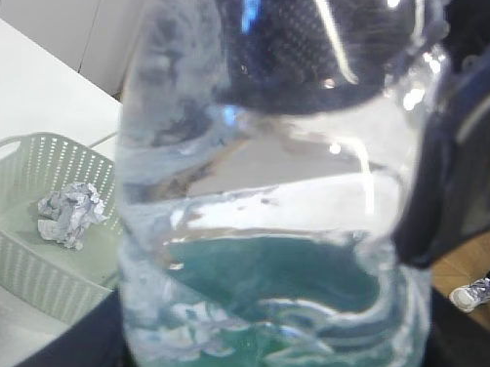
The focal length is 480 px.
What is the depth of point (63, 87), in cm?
77.5
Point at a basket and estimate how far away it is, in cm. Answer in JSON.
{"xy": [61, 280], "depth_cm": 43.9}
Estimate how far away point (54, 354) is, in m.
0.076
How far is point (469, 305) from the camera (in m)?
2.384
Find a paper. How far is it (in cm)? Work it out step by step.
Pixel: (73, 207)
Endpoints: (56, 191), (82, 235)
Span in pixels = sqrt((82 - 56)^2 + (235 - 191)^2) = 51 px
True span: about 5.9 cm
Distance = focal length * true span / span in pixels = 480 * 5.9 / 51 = 55.5 cm
